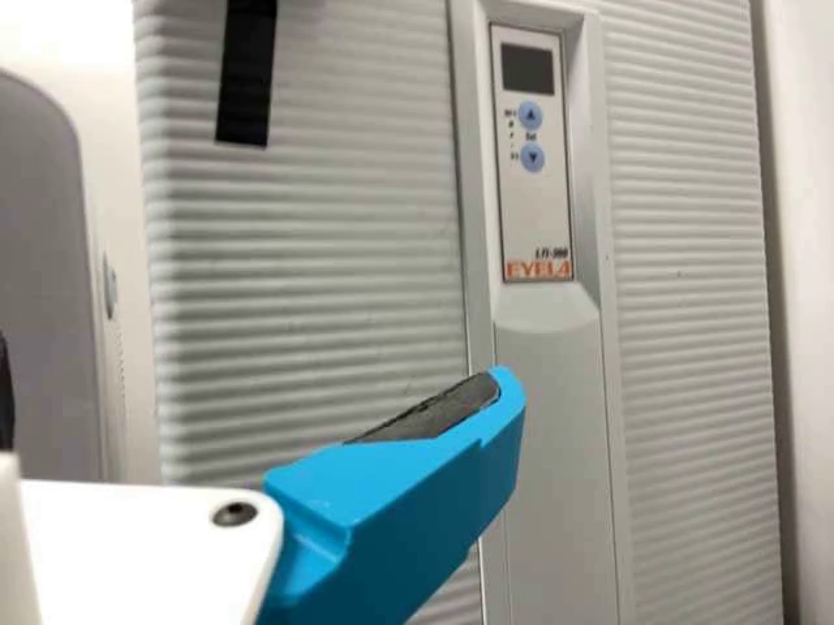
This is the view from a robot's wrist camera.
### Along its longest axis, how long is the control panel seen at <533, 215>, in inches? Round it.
3 inches

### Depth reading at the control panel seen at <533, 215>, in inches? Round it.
8 inches

